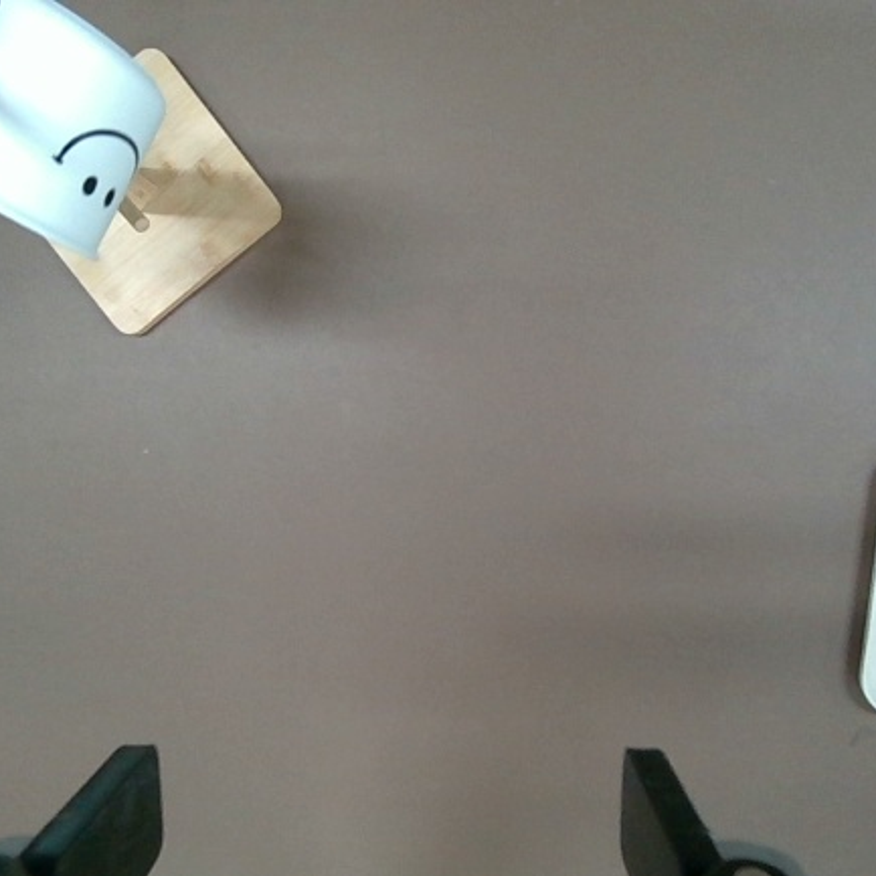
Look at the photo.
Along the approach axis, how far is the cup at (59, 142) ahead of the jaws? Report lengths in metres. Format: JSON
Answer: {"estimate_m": 0.189}
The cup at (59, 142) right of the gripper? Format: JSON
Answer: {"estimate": false}
